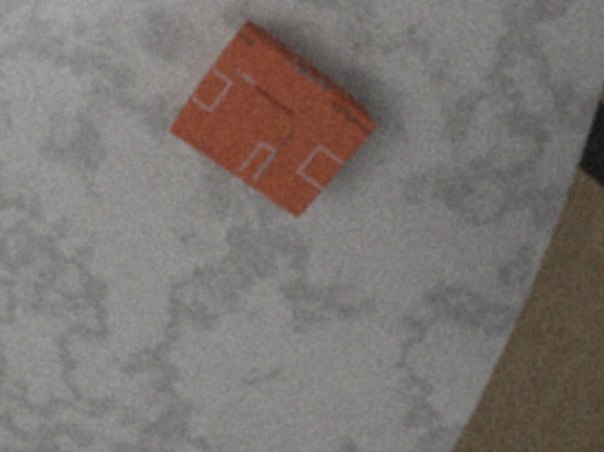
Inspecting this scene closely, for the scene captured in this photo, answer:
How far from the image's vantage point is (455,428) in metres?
0.329

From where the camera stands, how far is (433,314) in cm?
28.4

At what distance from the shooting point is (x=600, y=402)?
1552mm

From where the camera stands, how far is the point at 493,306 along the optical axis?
0.931ft

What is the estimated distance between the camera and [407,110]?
232 millimetres

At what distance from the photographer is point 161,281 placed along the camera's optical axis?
0.264 meters

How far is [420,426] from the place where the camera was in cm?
32.5

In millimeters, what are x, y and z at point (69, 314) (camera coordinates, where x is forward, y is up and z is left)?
(270, -47, 124)

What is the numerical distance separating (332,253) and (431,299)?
0.201 ft

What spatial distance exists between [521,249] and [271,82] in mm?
160

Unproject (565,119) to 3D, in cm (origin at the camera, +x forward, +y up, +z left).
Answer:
(23.6, 5.2, -12.6)

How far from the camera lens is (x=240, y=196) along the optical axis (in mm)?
246

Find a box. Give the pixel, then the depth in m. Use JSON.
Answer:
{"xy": [273, 119], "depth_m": 0.196}
